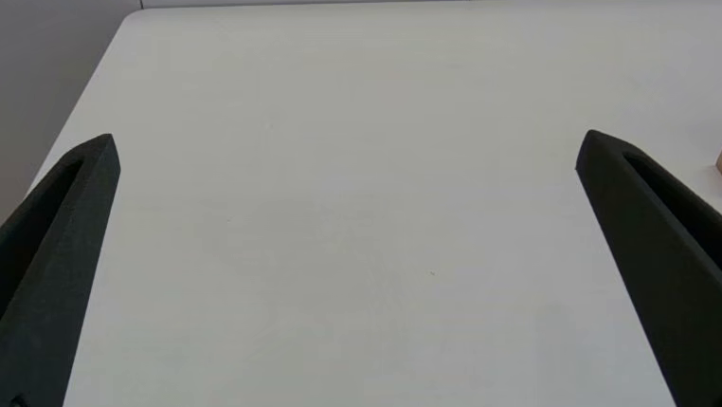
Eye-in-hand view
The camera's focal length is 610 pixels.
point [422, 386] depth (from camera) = 14.1 inches.
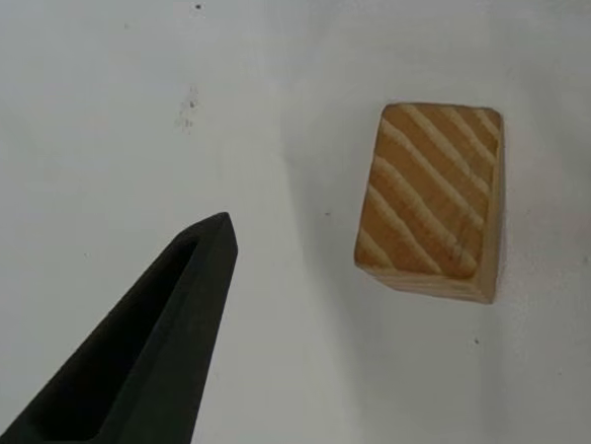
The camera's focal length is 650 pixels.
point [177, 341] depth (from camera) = 3.8 inches.
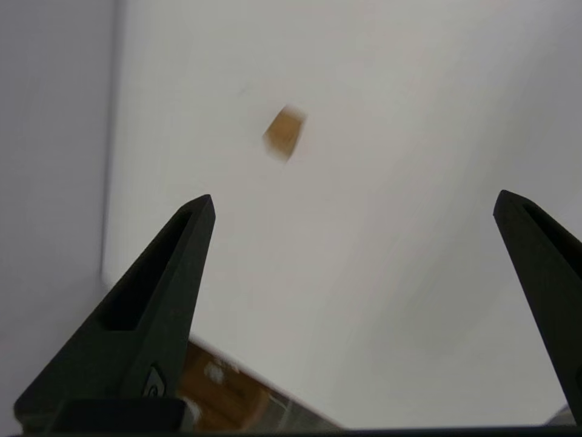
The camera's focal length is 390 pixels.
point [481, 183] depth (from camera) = 13.1 inches.
